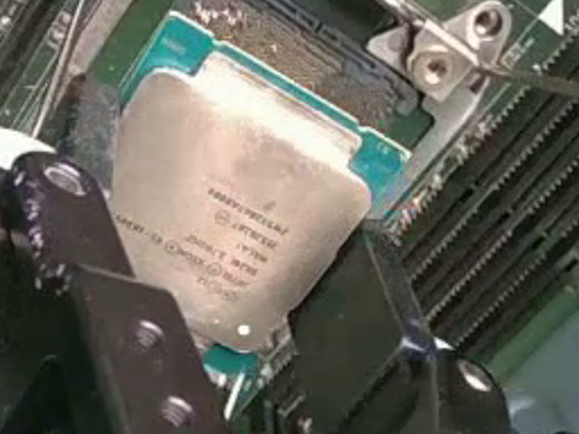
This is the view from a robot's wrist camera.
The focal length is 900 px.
**Question:** Work out how far the cpu near 247,213 is from the camera's viewpoint.
**Answer:** About 14.5 cm from the camera.

**Question:** So how far away from us is point 73,123 in this picture?
**Answer:** The depth is 13.4 cm.

**Question:** Depth ordering question: point 383,405 in front of point 555,37 relative to the camera?
**Answer:** yes

**Question:** Range to point 159,256?
**Answer:** 14.6 cm or so.

**Question:** Which of point 396,5 or point 229,247 is the shorter distance from the camera?
**Answer:** Point 229,247 is nearer.

